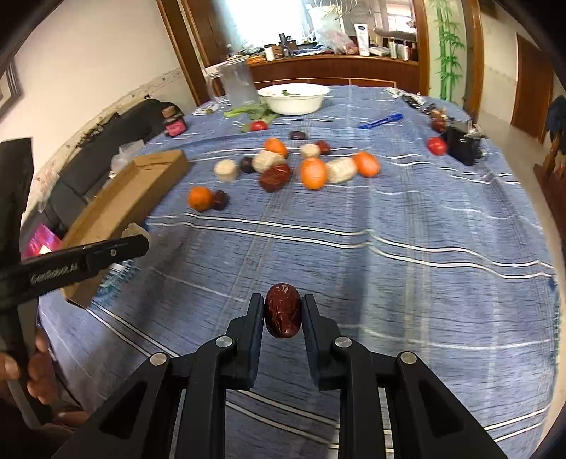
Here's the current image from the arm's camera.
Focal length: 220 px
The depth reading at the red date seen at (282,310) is 11.1 cm.
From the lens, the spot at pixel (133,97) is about 103.6 cm away.
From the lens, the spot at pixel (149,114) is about 104.3 cm away.
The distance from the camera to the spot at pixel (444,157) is 23.9 cm.
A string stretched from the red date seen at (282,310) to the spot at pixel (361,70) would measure 100.5 cm.
